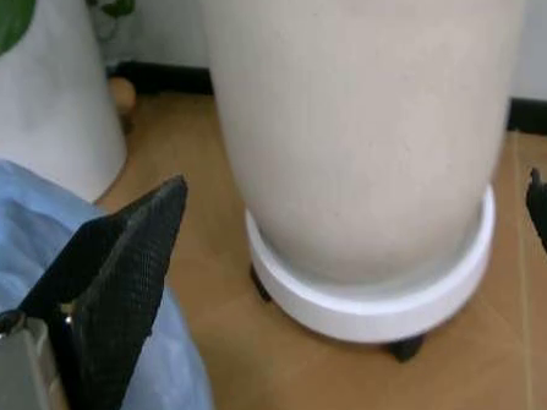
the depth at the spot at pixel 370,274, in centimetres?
48.5 centimetres

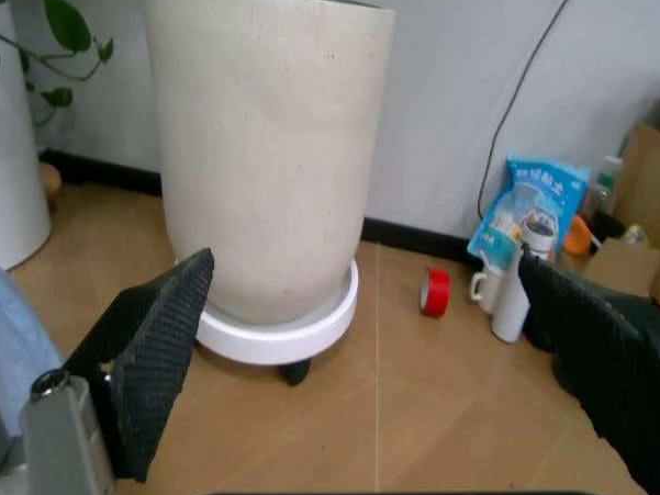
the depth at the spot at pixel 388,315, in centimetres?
89.0 centimetres

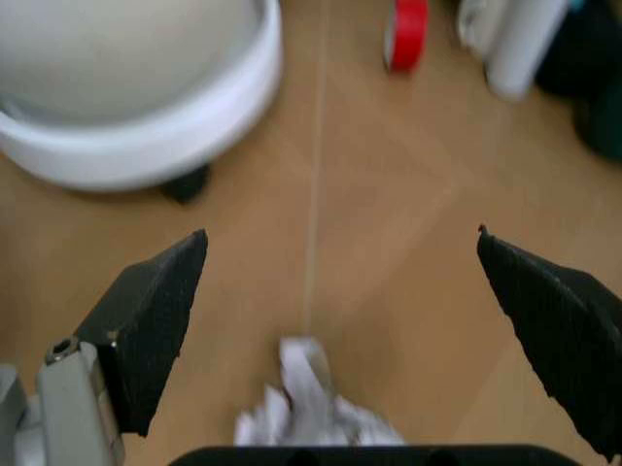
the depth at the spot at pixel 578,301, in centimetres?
7.8 centimetres

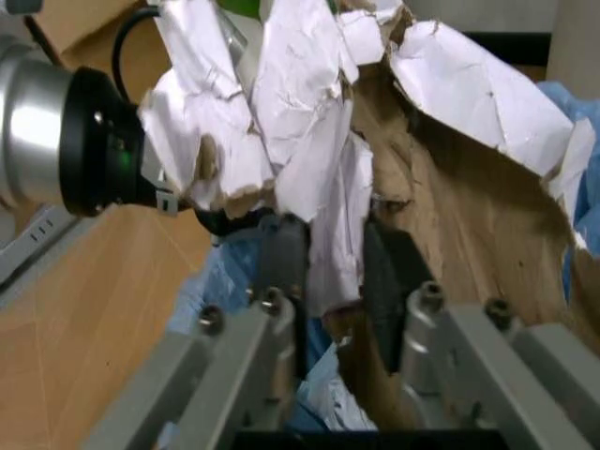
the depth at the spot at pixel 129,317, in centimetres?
79.2 centimetres

